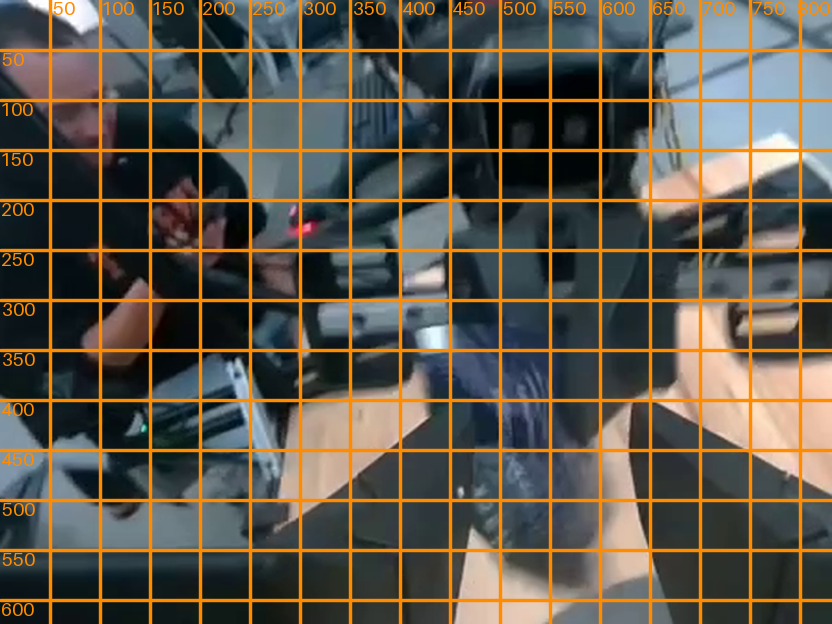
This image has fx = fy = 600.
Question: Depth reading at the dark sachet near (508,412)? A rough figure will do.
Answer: 135 mm.

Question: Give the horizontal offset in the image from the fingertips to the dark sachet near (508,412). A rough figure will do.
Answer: Left: 8 mm.

